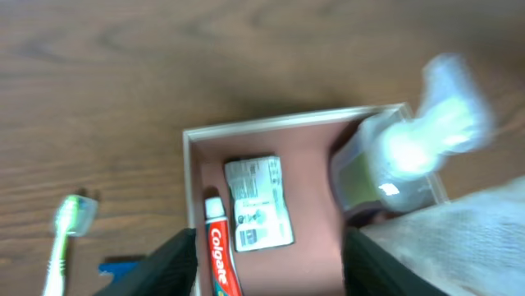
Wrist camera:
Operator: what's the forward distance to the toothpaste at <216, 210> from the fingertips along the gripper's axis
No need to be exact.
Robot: Roughly 5 in.
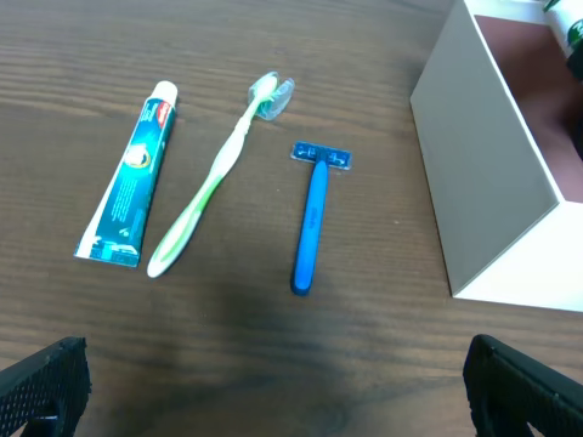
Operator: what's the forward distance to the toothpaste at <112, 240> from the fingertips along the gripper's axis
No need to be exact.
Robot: Roughly 5 in.
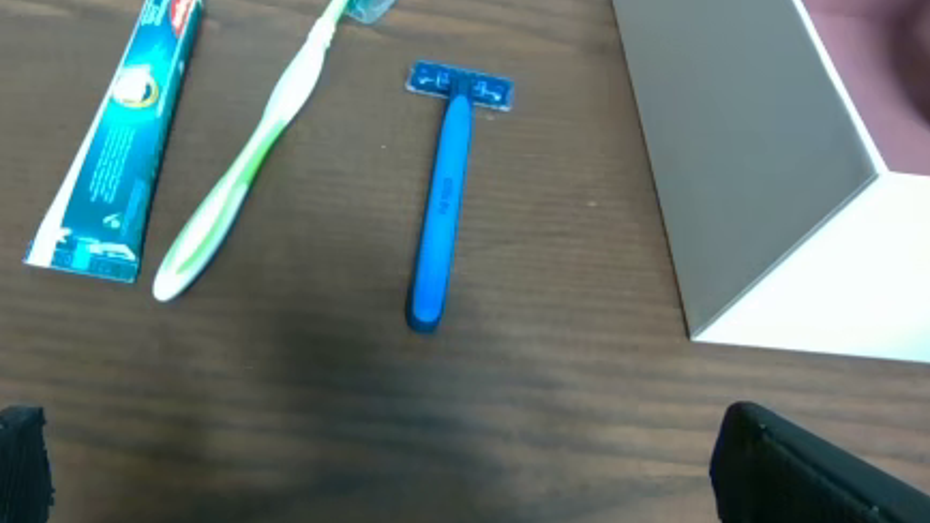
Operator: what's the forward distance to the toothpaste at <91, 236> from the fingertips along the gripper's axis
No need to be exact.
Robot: Roughly 5 in.
